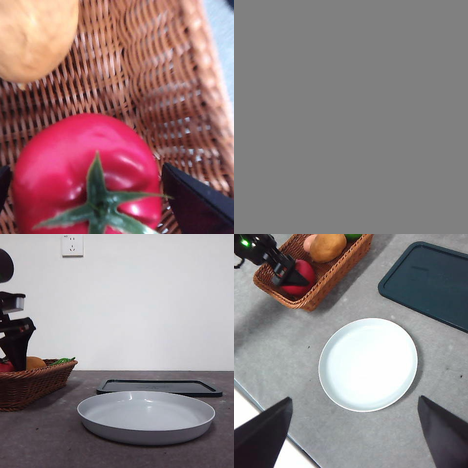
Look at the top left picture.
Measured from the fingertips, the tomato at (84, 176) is 1.2 inches away.
